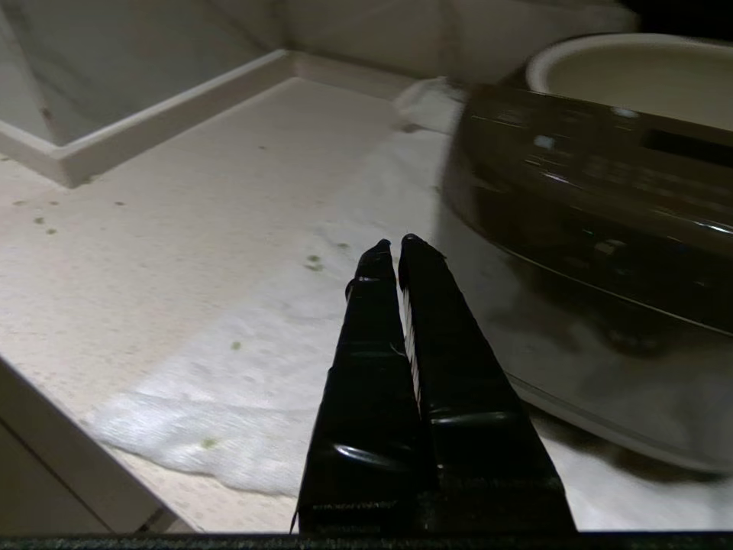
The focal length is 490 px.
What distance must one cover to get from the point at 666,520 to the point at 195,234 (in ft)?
1.506

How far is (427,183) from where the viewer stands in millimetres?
558

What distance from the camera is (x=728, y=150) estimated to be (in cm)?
21.7

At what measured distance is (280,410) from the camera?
34.5 centimetres

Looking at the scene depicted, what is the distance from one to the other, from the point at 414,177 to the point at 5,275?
43.2cm

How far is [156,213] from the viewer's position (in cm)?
53.8

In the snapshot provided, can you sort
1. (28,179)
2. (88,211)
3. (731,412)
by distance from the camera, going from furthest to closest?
(28,179)
(88,211)
(731,412)

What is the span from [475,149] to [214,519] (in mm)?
270

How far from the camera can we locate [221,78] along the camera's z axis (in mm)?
716

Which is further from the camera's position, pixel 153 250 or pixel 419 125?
pixel 419 125

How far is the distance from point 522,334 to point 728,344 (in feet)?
0.300

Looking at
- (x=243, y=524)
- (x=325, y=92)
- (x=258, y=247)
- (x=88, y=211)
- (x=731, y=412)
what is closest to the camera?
(x=731, y=412)

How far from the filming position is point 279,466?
0.317 m

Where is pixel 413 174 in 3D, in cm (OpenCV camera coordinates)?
(5.3, -11.7, 57.2)

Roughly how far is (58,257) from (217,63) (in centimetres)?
37.5

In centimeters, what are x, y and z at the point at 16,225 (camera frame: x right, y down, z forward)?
(-38.1, -5.3, 52.3)

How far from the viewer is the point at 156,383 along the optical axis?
369 millimetres

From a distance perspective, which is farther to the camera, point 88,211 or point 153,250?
point 88,211

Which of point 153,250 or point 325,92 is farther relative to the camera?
point 325,92

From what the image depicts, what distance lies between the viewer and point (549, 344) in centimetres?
25.9

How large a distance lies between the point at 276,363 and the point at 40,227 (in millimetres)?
337

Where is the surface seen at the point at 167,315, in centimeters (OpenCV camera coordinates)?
(-17.5, 3.6, 42.6)

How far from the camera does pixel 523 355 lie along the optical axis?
0.901 feet
